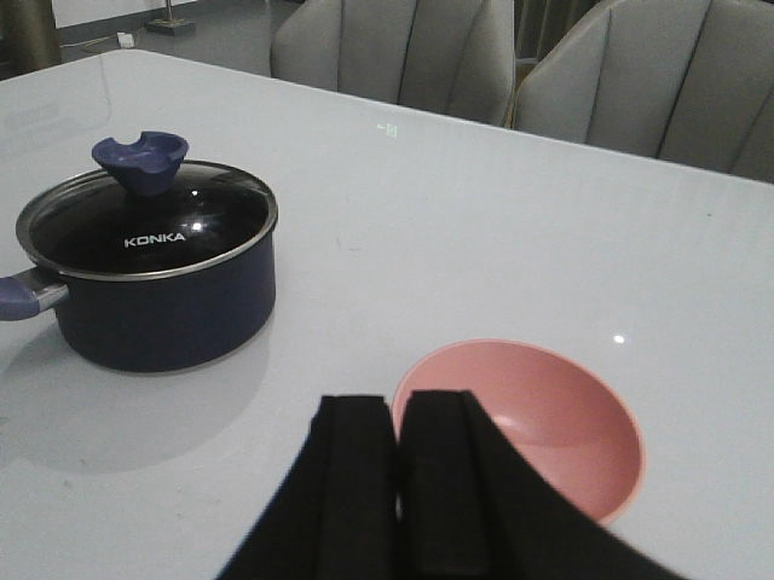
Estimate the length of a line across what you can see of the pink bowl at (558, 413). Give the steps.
Real size ≈ 13.2 cm
Edges: (415, 366), (643, 466)
Size in pixels = √((643 − 415)² + (466 − 366)²) = 249 px
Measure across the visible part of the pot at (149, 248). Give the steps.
Real size ≈ 17.4 cm
Edges: (99, 362), (192, 160)
Size in pixels = √((192 − 99)² + (362 − 160)²) = 222 px
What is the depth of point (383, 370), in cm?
43.5
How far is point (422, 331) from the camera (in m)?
0.474
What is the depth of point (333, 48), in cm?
118.3
